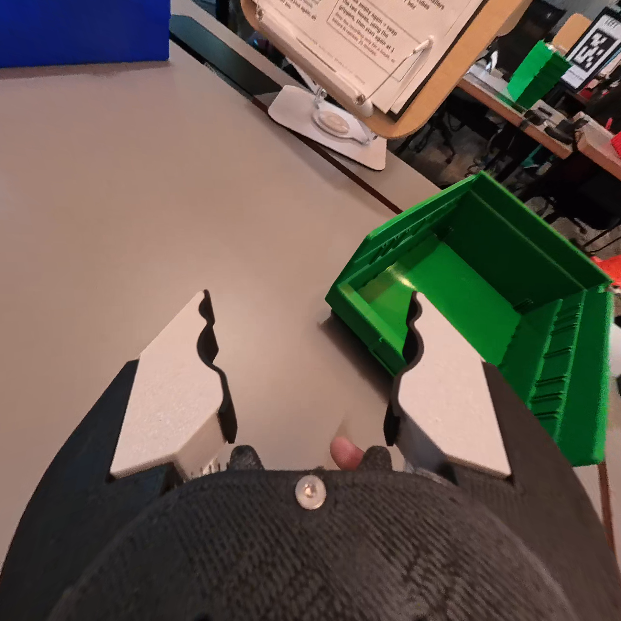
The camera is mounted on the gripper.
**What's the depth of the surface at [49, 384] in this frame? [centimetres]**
Roughly 17.4 centimetres.

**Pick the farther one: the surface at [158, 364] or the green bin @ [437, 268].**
The green bin @ [437, 268] is farther.

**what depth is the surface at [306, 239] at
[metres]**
Its depth is about 0.324 metres.

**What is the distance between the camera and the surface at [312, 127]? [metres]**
0.461 metres, roughly.

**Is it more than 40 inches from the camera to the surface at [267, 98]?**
no

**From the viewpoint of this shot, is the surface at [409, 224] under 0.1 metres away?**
no

